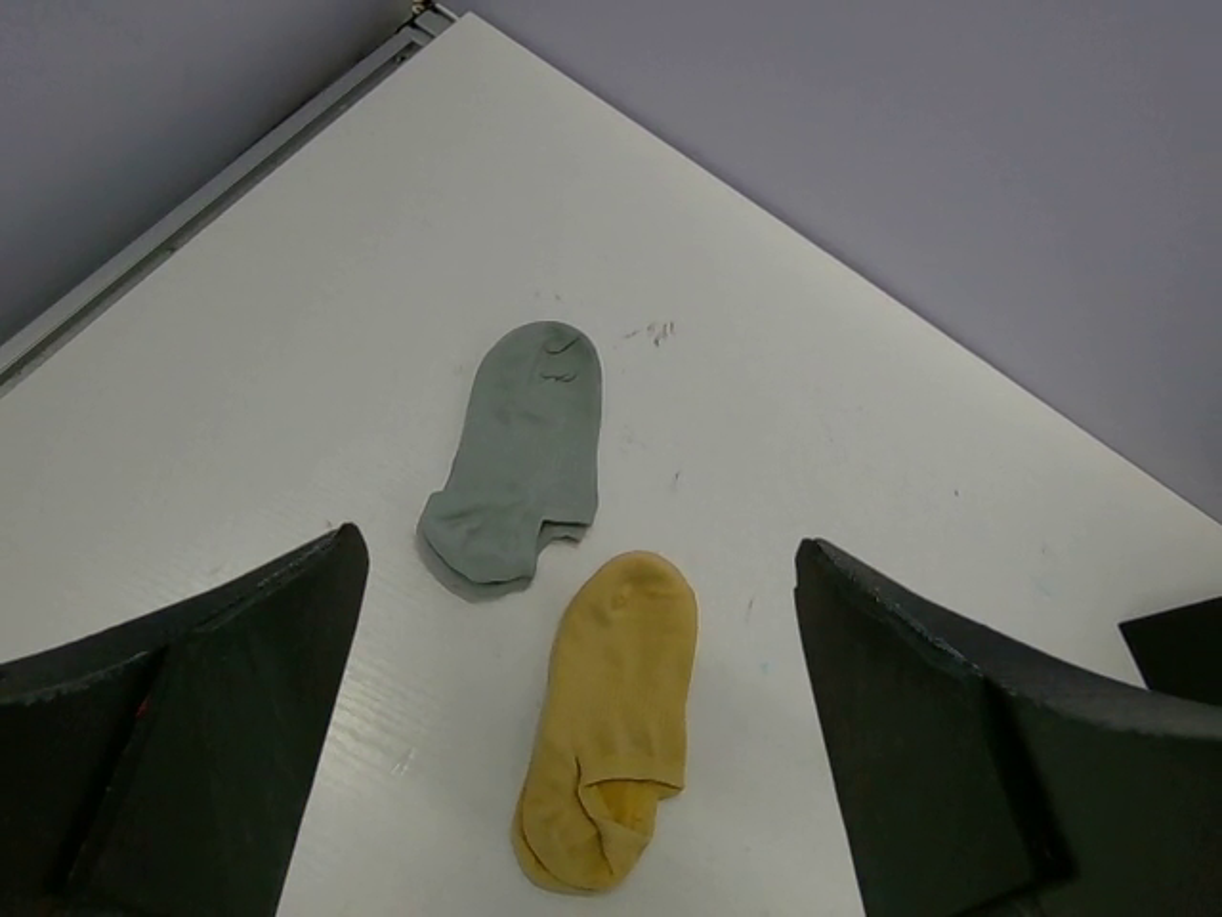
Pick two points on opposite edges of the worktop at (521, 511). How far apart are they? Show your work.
Real size: about 45.9 cm
Endpoints: (210, 225), (831, 795)
Size in the image = sqrt((831 - 210)^2 + (795 - 225)^2) = 843 px
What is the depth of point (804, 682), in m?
0.422
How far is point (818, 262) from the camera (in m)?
0.586
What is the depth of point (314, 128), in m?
0.471
